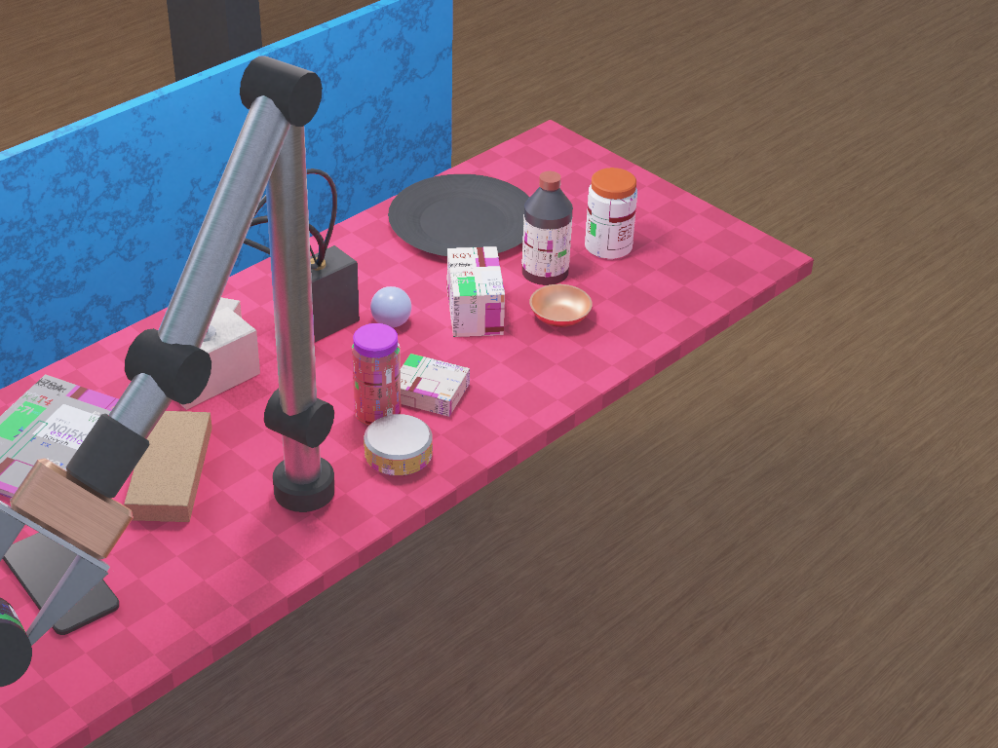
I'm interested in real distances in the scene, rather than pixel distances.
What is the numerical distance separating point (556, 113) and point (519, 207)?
82.76 inches

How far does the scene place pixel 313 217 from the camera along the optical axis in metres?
2.753

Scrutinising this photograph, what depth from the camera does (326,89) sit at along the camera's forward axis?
2.628 m

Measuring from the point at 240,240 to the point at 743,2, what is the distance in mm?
3763

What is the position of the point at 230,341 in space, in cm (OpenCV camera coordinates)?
(-34.5, -4.2, 207.3)

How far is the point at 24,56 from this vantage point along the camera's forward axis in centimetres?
466.6

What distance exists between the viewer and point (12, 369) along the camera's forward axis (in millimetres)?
2435

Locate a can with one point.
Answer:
[398,445]

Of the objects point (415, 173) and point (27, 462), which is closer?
point (27, 462)

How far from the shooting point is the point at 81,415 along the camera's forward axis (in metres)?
2.052

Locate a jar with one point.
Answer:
[375,372]

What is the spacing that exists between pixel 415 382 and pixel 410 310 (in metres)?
0.154

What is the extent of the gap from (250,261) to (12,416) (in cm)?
72.0

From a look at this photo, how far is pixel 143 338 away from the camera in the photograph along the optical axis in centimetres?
154.7

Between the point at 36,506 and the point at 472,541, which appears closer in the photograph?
the point at 36,506

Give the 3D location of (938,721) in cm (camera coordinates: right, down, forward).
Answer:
(78.2, 61.9, 287.1)

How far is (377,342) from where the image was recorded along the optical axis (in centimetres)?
199.3

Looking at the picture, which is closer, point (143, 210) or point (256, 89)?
point (256, 89)

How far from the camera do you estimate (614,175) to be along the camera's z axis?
91.40 inches
